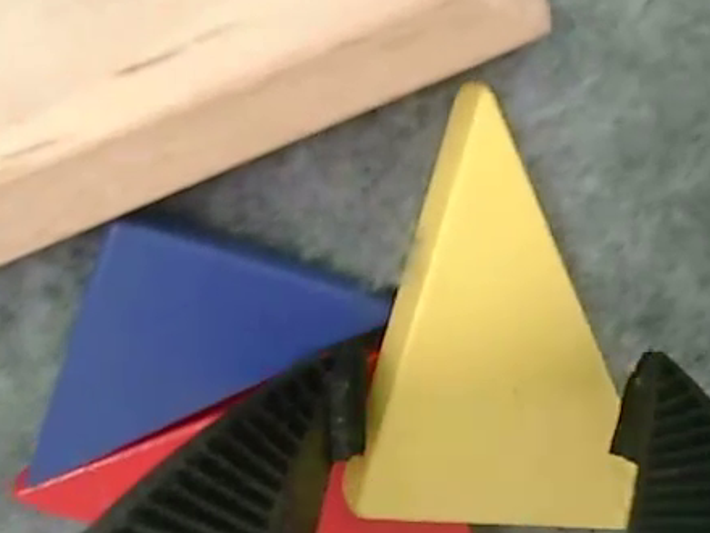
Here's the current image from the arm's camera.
**Question:** Please report the distance between the lens and the yellow triangle seen at (492, 331).
**Answer:** 11.6 cm

**Question:** Which object lies further away from the lens, the spot at pixel (701, 503) or the spot at pixel (384, 220)?
**Answer:** The spot at pixel (384, 220)

**Question:** Please tell me the depth of the dark blue triangle seen at (186, 344) as seen from the camera.
**Answer:** 11.6 cm

**Question:** please estimate depth for the spot at pixel (651, 457)
**Answer:** 9.7 cm

**Question:** Depth reading at the spot at pixel (468, 402)?
**Answer:** 11.9 cm

**Question:** please estimate depth for the spot at pixel (478, 181)
**Answer:** 11.1 cm

**Question:** Camera distance of the spot at pixel (631, 29)?
**Answer:** 11.1 cm

